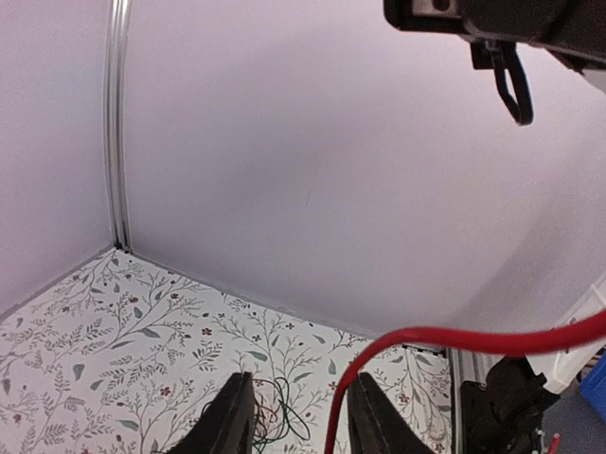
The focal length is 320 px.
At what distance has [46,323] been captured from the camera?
0.397m

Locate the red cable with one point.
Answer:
[472,339]

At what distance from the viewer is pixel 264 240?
22.45 inches

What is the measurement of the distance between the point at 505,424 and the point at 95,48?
854 mm

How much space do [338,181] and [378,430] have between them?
441mm

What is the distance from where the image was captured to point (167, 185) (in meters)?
0.594

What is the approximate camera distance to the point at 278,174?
513 mm

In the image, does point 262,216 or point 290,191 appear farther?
point 262,216

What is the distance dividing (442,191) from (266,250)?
0.316 metres

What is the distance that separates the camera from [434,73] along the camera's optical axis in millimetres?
384

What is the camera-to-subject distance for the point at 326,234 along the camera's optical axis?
1.731 feet

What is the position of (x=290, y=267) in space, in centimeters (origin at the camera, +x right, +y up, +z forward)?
(-1.7, -8.0, 57.5)

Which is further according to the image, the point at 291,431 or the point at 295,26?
the point at 295,26

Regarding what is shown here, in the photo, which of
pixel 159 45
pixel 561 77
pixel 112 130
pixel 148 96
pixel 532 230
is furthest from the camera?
pixel 112 130

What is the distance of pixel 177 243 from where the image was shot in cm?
64.2

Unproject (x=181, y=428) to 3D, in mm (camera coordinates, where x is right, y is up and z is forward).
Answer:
(-141, -246, 313)

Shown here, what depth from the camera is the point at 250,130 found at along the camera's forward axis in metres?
0.498

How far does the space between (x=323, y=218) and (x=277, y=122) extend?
0.169 meters
